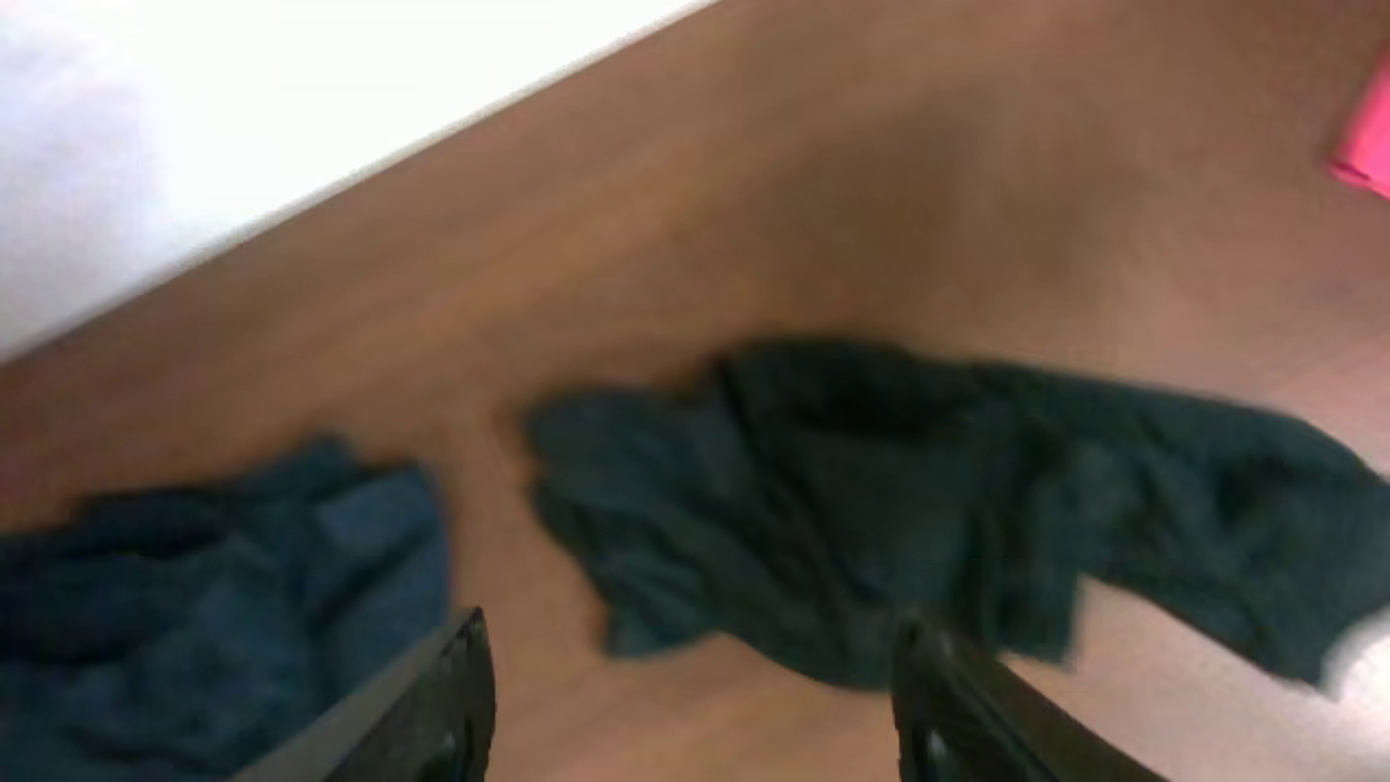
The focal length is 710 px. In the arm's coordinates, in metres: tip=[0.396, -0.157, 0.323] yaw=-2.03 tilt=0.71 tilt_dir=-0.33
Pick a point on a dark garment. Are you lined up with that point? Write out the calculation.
Dark garment: pixel (213, 604)
Going straight down, the gripper lands at: (756, 584)
Error right in the picture ≈ -0.288 m
Error up in the picture ≈ -0.013 m
Picture right, in the arm's axes = (cos(yaw), sin(yaw)) = (cos(-2.03), sin(-2.03)) = (-0.443, -0.896)
Picture up, in the arm's axes = (-sin(yaw), cos(yaw)) = (0.896, -0.443)
Move = error right × picture right + error up × picture up = -0.288 × (-0.443, -0.896) + (-0.013) × (0.896, -0.443) = (0.116, 0.264) m
Target = tip + move = (0.396, -0.157) + (0.116, 0.264) = (0.512, 0.107) m
Distance to move = √(0.116² + 0.264²) = 0.288 m
Lined up (within 0.02 m)? 0.288 ≥ 0.02, so no
